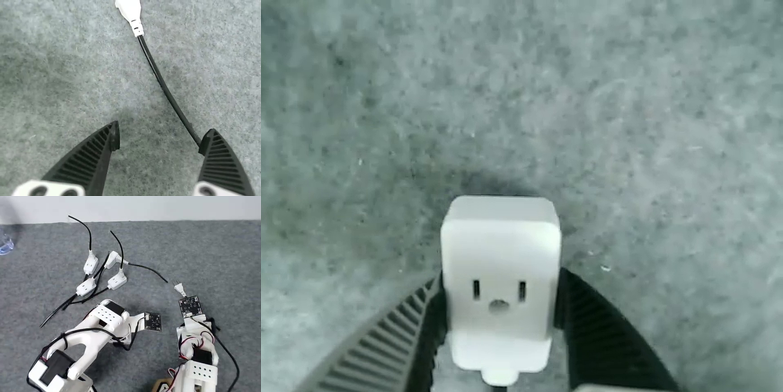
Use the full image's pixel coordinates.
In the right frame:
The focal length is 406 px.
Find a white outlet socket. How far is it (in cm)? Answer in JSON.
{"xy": [500, 271], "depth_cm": 10.0}
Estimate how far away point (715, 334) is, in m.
0.131
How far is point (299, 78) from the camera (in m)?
0.101
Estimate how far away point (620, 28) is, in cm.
9.7
